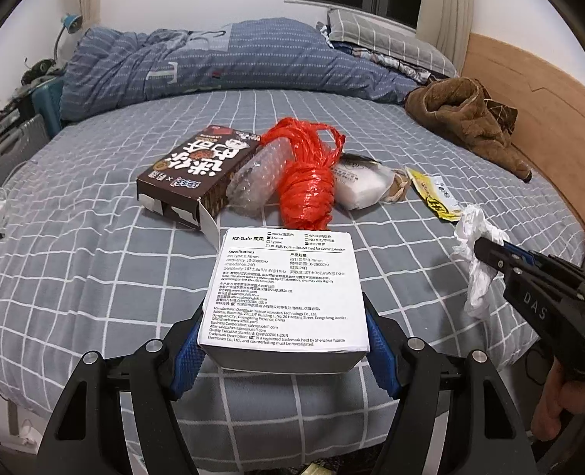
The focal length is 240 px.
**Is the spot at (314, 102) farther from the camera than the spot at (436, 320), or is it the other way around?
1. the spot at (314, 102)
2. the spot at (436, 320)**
1.

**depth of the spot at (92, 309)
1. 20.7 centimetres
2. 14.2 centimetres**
2.

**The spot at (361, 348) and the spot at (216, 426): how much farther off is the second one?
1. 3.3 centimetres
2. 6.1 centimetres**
1.

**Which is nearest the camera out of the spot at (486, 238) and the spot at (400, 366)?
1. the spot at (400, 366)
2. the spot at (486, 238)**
1.

